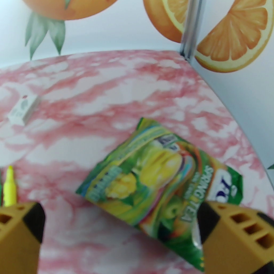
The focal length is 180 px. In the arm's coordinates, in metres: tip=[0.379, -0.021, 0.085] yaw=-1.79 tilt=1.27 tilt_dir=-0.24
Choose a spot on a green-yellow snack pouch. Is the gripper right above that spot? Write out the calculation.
Green-yellow snack pouch: pixel (164, 176)
Where the gripper would land: (119, 239)
Gap right in the picture ~ 0.040 m
Gap up in the picture ~ 0.053 m
Picture right, in the arm's axes = (cos(yaw), sin(yaw)) = (cos(-1.79), sin(-1.79)) = (-0.217, -0.976)
Picture up, in the arm's axes = (-sin(yaw), cos(yaw)) = (0.976, -0.217)
Move = gap right * picture right + gap up * picture up = 0.040 * (-0.217, -0.976) + 0.053 * (0.976, -0.217) = (0.043, -0.051) m
Goal = tip + move = (0.379, -0.021) + (0.043, -0.051) = (0.422, -0.072) m
Length of the move = sqrt(0.043**2 + (-0.051)**2) = 0.067 m
Lined up (within 0.02 m)? 0.067 >= 0.02, so no
